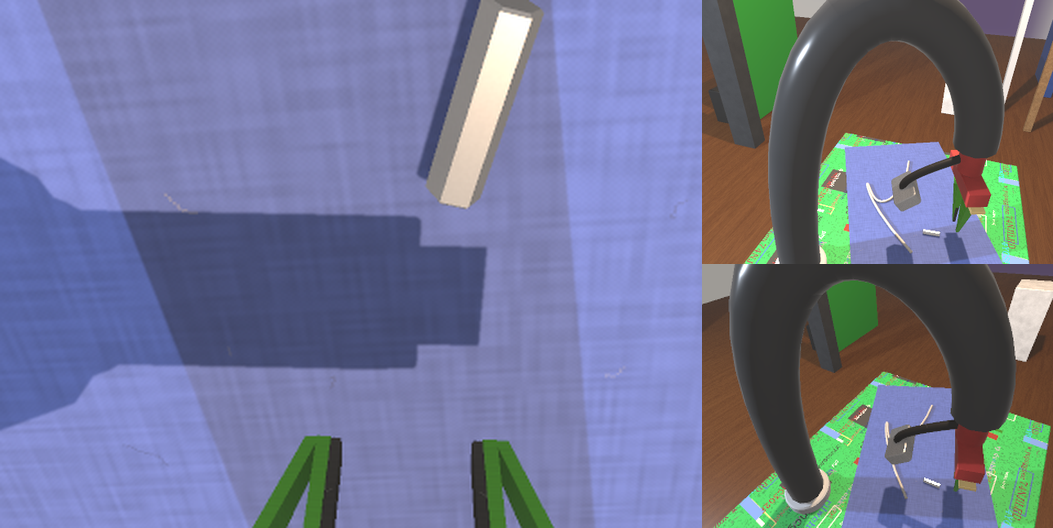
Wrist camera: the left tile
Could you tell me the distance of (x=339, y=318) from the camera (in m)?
0.158

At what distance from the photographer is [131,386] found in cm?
17.2

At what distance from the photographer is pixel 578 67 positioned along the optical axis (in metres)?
0.124

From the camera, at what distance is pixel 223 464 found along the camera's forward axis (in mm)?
185

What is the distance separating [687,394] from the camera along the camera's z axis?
6.45 inches

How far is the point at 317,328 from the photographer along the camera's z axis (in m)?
0.160

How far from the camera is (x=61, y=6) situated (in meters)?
0.125

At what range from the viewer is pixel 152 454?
0.606ft
